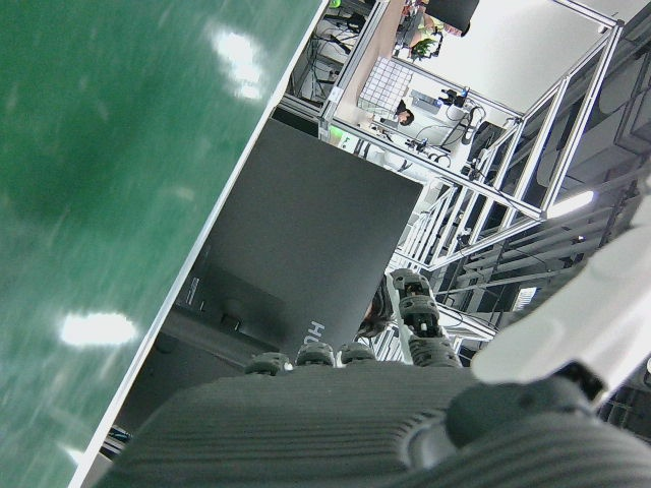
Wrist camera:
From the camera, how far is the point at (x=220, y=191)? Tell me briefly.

In this image, the depth of the point at (x=220, y=191) is roughly 278 mm.

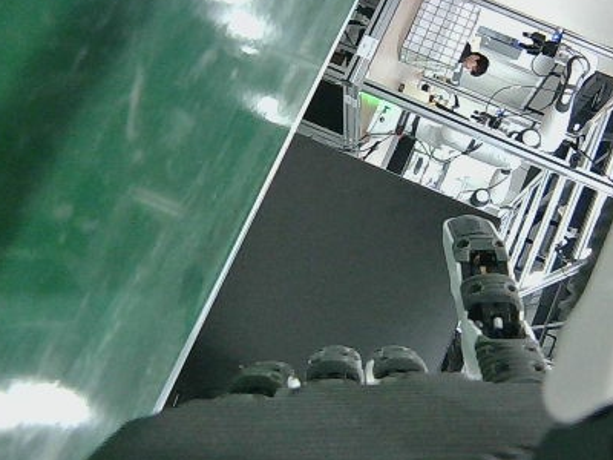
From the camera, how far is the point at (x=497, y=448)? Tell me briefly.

In this image, the depth of the point at (x=497, y=448) is roughly 80 mm.

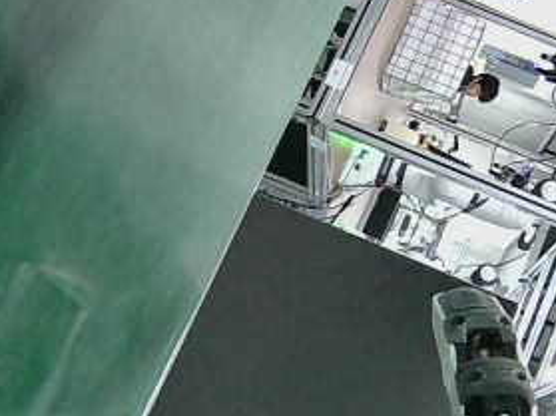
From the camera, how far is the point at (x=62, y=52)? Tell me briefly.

In this image, the depth of the point at (x=62, y=52) is roughly 118 mm.

